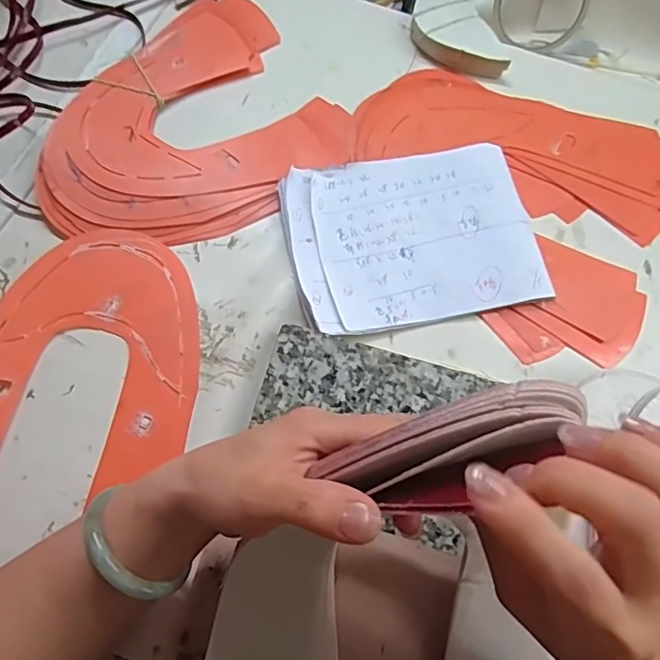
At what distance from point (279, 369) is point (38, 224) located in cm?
24.5

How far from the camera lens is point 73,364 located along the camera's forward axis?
414 millimetres

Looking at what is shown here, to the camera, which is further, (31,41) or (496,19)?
(496,19)

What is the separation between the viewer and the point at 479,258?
457 millimetres

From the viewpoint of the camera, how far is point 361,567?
0.349m

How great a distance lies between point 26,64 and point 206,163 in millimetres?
201

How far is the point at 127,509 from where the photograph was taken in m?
0.277

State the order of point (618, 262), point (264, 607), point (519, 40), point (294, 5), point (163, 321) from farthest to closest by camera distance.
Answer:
point (519, 40), point (294, 5), point (618, 262), point (163, 321), point (264, 607)

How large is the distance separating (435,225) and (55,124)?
33.4cm

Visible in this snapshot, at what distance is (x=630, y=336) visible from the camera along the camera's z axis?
1.485ft

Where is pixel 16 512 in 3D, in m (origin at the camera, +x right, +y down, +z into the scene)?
(-0.223, 0.130, 0.377)

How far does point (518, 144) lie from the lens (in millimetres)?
499

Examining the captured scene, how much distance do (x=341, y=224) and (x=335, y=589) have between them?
0.918ft

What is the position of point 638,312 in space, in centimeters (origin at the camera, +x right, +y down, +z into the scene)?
(25.6, -1.5, 46.2)

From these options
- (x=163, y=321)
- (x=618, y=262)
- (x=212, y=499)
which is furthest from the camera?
(x=618, y=262)

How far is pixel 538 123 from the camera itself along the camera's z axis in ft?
1.673

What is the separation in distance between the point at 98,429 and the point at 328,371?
178 mm

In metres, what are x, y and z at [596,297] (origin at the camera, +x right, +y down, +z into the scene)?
(0.222, -0.027, 0.462)

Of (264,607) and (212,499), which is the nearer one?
(212,499)

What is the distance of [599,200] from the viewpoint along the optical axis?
1.620ft

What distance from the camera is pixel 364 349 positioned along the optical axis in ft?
1.342

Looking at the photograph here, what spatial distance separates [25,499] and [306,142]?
36.6cm

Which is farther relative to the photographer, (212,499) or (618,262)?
(618,262)
